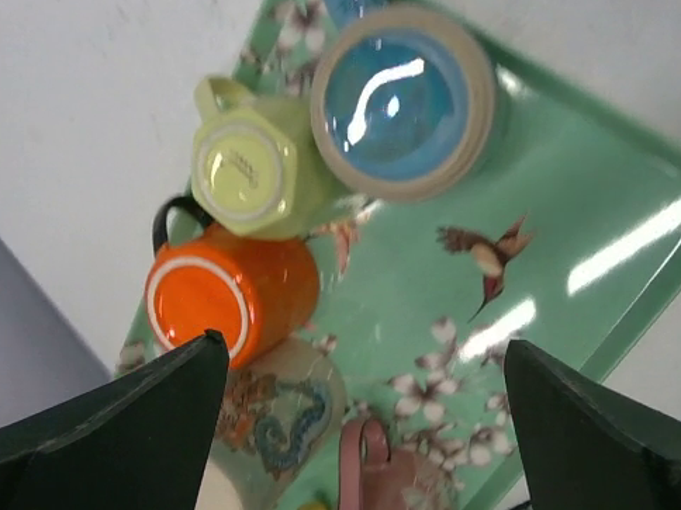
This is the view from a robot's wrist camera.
**Question:** Camera-to-yellow-green mug located at [251, 174] range in inches? Leave out the unit.
**Answer:** 10.7

**Question:** What's the range from the camera to the spot at [448, 214] in inches? Leave out the unit.
**Answer:** 13.9

**Question:** What is the depth value of the dragon-patterned mug located at [273, 408] in inches? Leave out the unit.
**Answer:** 13.4

**Question:** What is the distance between the camera and the blue mug located at [405, 99] in inches? Leave out the unit.
**Answer:** 9.1

**Question:** Is it the orange mug located at [217, 301] or the spot at [462, 482] that's closer to the camera?
**Answer:** orange mug located at [217, 301]

**Question:** Could you check if the green tray located at [595, 224] is closer to the camera than 7 inches? Write 1 for yes and 0 for no.
**Answer:** 0

**Question:** Can you estimate how far the orange mug located at [217, 301] is from the blue mug located at [405, 99] in inches? Leave out the unit.
**Answer:** 6.5

**Question:** how about the spot at [142, 250], is it farther than 11 inches from the camera
Write 1 for yes and 0 for no.
**Answer:** 1

